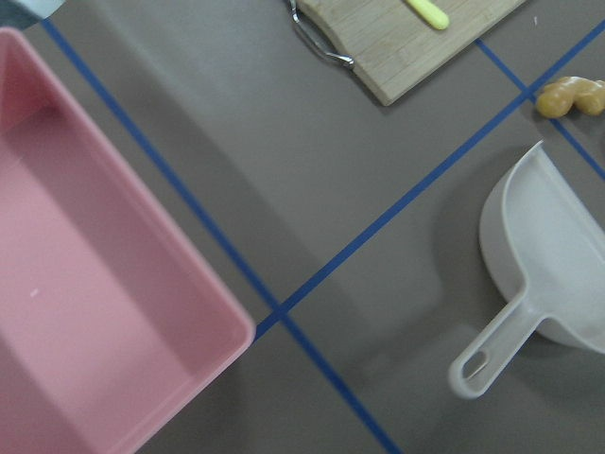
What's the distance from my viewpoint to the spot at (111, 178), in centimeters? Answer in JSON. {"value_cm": 42.8}
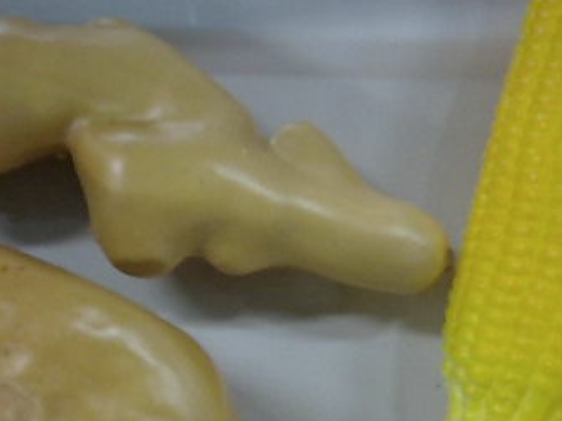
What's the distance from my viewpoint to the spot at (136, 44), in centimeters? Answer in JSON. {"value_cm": 17.5}
